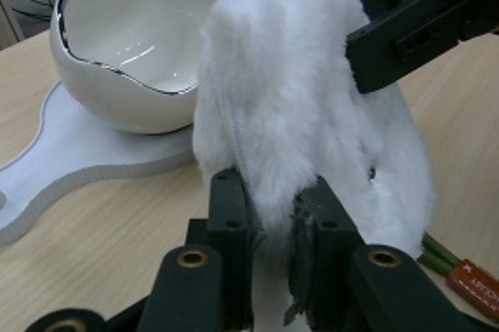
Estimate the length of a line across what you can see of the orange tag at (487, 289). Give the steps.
Actual size ≈ 2.0 cm
Endpoints: (476, 306), (495, 279)
Size in the image = √((495 − 476)² + (306 − 279)²) = 33 px
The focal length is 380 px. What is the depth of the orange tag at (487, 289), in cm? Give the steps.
Distance from the camera = focal length × actual size / size in the image = 380 × 2.0 / 33 = 23.0 cm
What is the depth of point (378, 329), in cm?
5.7
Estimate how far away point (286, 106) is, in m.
0.10
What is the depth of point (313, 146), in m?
0.10
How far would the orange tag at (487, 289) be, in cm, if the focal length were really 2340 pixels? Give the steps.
Distance from the camera = focal length × actual size / size in the image = 2340 × 2.0 / 33 = 141.8 cm
